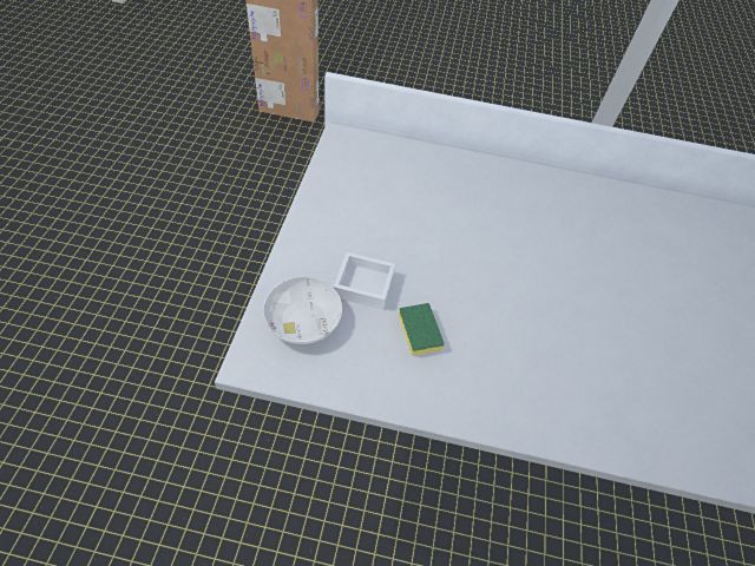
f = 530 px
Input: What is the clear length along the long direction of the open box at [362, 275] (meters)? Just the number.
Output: 0.088
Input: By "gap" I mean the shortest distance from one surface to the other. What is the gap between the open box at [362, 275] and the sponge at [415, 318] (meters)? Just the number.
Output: 0.032
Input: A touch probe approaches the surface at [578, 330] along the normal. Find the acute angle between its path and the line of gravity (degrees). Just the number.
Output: 0
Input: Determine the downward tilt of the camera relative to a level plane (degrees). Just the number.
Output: 53
